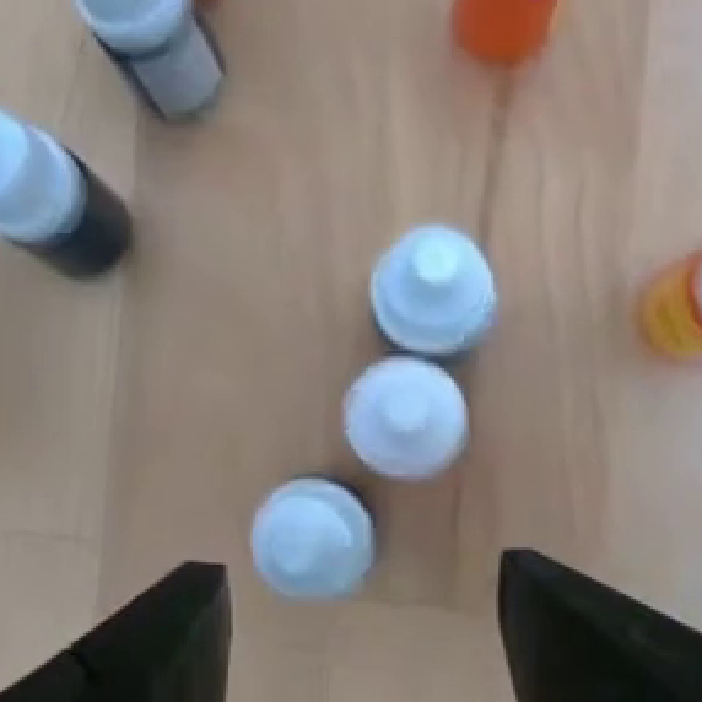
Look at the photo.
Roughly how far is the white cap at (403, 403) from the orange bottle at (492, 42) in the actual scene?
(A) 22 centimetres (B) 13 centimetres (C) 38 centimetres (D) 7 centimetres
(D) 7 centimetres
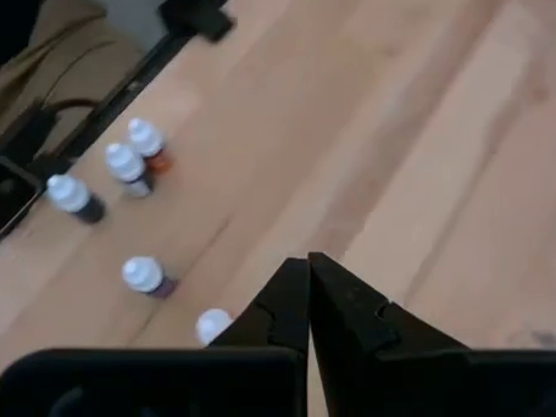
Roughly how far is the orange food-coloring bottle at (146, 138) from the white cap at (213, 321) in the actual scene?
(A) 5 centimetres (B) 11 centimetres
(B) 11 centimetres
